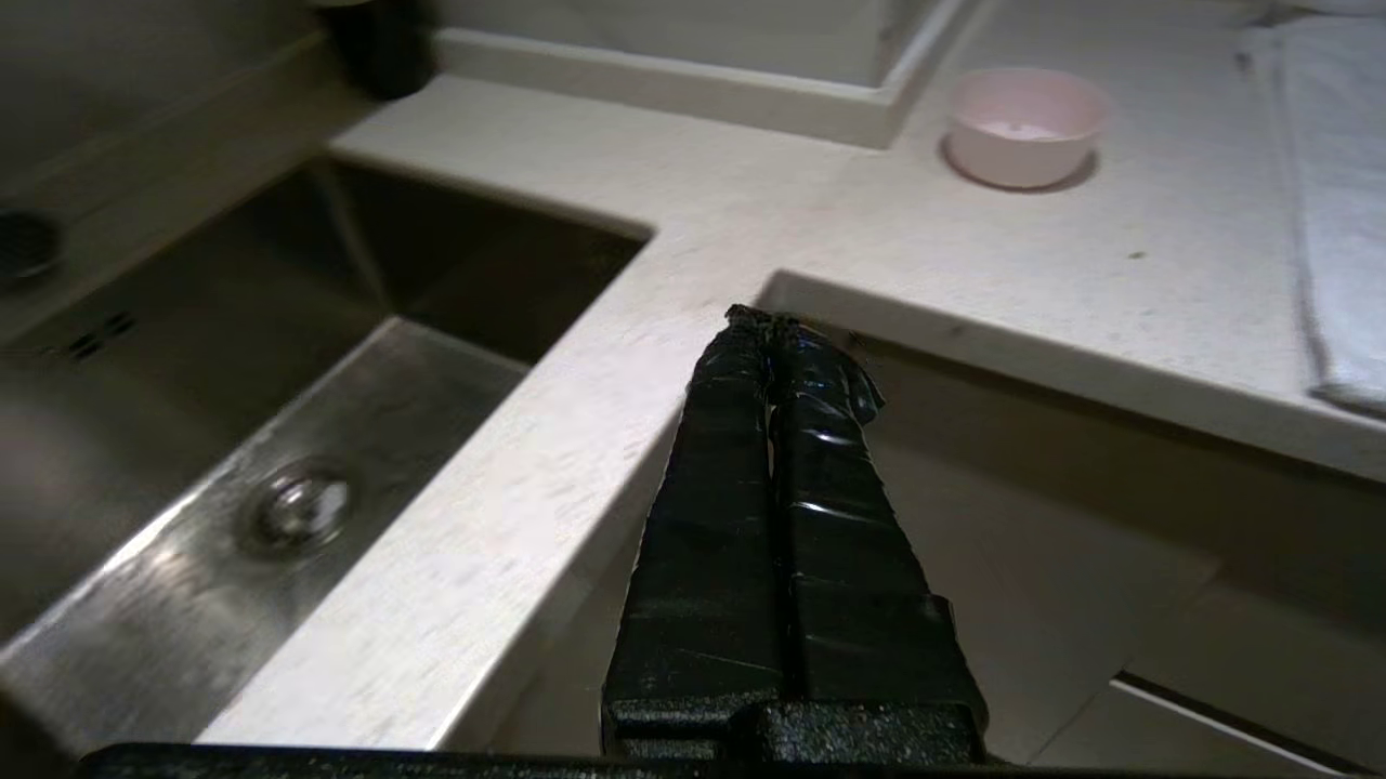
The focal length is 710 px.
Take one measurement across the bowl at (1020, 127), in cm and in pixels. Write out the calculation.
Real size ≈ 9.9 cm
Opposite edges: (951, 120), (1096, 136)
Size in the image = √((1096 - 951)² + (136 - 120)²) = 146 px
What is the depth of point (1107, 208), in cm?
50.4
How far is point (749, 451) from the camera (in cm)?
10.0
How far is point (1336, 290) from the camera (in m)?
0.42
